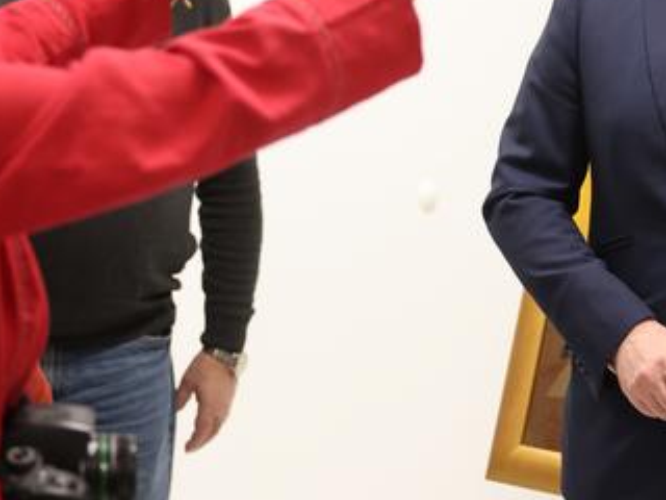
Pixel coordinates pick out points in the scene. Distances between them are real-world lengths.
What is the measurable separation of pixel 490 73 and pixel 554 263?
174 centimetres

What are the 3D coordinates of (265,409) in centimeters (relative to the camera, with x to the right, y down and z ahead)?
(-17, 41, 482)

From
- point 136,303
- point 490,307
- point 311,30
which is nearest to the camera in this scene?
point 311,30

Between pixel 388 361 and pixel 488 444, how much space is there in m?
0.37

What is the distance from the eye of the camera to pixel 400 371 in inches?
175

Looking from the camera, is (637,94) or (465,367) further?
(465,367)

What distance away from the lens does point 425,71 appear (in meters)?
4.38

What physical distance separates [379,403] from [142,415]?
1550 millimetres

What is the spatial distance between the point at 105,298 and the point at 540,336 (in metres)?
0.80

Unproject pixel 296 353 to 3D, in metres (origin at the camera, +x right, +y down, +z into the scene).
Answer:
(-0.09, 0.26, 4.73)

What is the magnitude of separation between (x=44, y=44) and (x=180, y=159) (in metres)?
0.44

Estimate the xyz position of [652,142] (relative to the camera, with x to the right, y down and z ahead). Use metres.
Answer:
(0.43, -0.14, 2.48)

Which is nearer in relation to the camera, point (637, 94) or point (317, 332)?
point (637, 94)

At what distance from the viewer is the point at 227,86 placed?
1.37m

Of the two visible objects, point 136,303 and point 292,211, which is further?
point 292,211

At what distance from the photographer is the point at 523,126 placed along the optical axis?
8.66ft

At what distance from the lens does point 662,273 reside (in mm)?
2489

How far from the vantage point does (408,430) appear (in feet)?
14.6

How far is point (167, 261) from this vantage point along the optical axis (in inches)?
120

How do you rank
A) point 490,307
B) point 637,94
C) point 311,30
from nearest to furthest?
point 311,30, point 637,94, point 490,307

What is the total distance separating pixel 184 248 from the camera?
311cm

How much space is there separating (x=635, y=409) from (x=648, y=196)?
0.29 meters

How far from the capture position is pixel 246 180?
3.30 m
